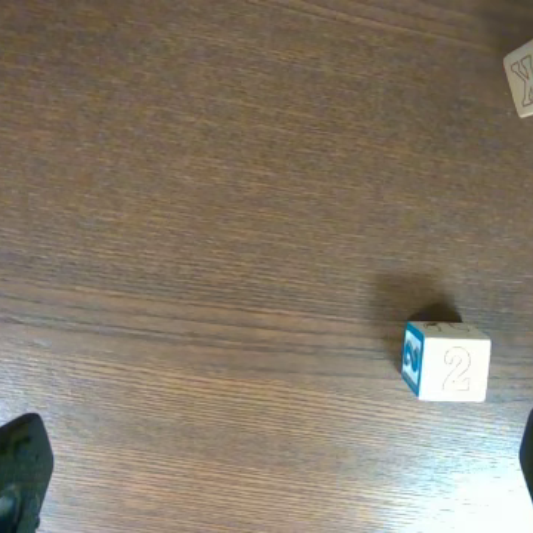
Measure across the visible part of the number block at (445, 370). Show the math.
Actual size ≈ 3.5 cm
Edge pixels: (444, 401), (447, 324)
Apparent size = √((447 − 444)² + (401 − 324)²) = 77 px
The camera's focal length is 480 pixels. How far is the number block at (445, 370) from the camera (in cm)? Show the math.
Distance = focal length × actual size ÷ apparent size = 480 × 3.5 ÷ 77 = 21.8 cm
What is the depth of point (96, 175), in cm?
22.4
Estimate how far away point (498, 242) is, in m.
0.237
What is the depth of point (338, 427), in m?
0.245
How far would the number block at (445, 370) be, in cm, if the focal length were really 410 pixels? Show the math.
Distance = focal length × actual size ÷ apparent size = 410 × 3.5 ÷ 77 = 18.6 cm
